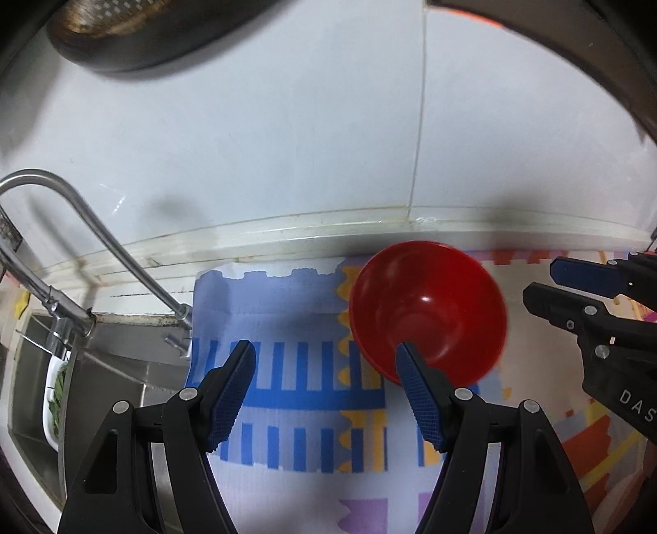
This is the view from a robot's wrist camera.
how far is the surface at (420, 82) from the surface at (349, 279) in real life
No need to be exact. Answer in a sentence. I get 7 in.
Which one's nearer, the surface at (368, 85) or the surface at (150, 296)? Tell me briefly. The surface at (368, 85), I think.
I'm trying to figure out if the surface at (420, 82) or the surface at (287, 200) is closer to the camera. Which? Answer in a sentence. The surface at (420, 82) is closer to the camera.
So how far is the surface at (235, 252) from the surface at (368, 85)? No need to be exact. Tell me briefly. Looks like 8 in.
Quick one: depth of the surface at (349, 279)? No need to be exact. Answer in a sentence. It's about 9 in away.
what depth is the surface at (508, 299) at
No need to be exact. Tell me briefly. Roughly 8 in from the viewpoint.
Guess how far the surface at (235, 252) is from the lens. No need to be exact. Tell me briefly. Roughly 9 in from the viewpoint.
